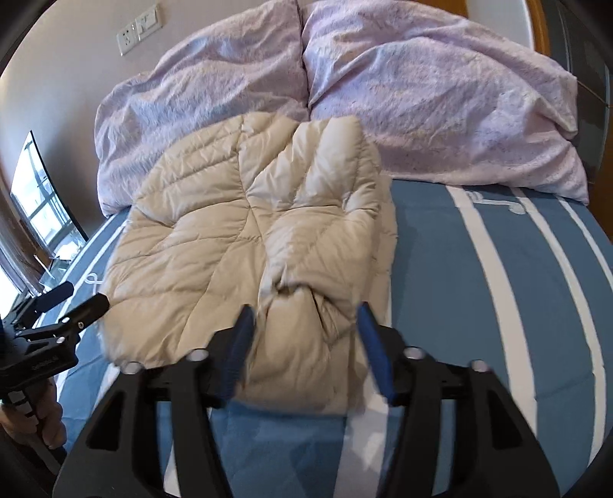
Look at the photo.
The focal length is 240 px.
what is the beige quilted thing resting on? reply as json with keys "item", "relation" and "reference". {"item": "beige quilted thing", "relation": "on", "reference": "blue and white striped sheet"}
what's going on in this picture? a black gripper is held over a bed with a blue and white striped sheet, where a bunched-up beige quilted item sits in front of some pale purple fabric-covered shapes.
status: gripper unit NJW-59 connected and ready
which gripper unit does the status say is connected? the connected gripper unit is NJW-59.
what depth is the spot at (353, 165) at ~17.6 cm
Which is closer to the camera if you compare the spot at (121, 131) and the bed at (440, 274)? The bed at (440, 274)
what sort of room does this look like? a bedroom
